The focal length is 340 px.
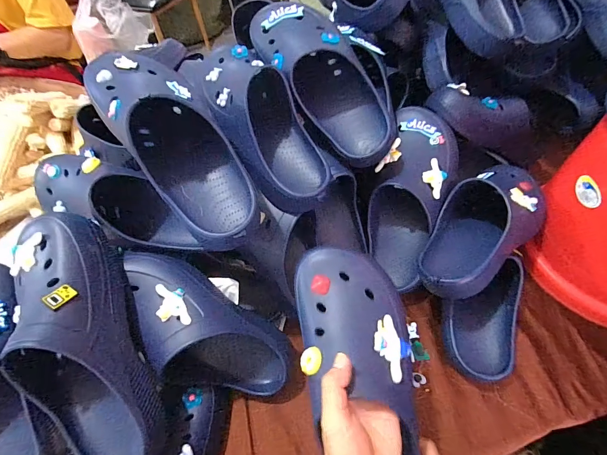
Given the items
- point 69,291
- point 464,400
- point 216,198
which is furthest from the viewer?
point 464,400

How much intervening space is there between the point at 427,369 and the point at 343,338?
23.2 centimetres

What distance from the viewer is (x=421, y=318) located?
1.765 feet

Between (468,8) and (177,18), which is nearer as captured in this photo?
(468,8)

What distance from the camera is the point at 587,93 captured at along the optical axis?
2.089ft

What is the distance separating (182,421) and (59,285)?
0.220 meters

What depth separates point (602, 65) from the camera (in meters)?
0.602

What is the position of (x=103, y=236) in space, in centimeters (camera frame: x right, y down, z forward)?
(-25.0, 1.1, 41.8)

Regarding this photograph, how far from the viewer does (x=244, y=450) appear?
0.450 meters

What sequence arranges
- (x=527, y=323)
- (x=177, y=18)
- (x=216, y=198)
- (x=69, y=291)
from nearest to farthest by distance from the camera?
(x=69, y=291), (x=216, y=198), (x=527, y=323), (x=177, y=18)

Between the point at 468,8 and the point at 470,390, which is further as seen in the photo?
the point at 468,8

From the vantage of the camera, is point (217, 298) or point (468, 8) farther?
point (468, 8)

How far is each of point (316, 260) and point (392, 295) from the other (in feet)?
0.295

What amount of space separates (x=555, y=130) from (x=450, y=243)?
0.446 m

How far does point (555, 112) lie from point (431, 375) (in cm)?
60.1

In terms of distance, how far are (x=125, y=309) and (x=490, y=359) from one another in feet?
1.588

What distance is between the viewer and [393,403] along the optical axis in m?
0.308

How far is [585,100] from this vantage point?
0.642m

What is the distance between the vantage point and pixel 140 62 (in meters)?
0.444

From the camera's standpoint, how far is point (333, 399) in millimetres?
269

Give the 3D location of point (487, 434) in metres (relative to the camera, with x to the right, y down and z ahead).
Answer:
(0.240, 0.270, 0.437)

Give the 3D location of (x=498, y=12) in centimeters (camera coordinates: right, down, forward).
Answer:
(33.0, -36.3, 56.7)

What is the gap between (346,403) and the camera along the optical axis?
272 mm
